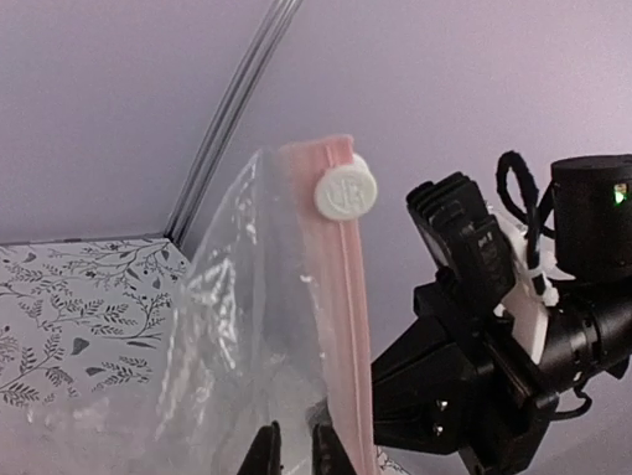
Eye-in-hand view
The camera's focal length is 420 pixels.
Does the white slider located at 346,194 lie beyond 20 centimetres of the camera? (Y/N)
N
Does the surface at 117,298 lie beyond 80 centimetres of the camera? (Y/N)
N
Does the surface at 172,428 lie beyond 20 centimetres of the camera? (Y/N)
Y
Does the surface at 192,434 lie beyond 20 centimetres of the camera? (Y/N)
Y
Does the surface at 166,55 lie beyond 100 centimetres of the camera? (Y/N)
N
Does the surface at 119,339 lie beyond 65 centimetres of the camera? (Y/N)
N
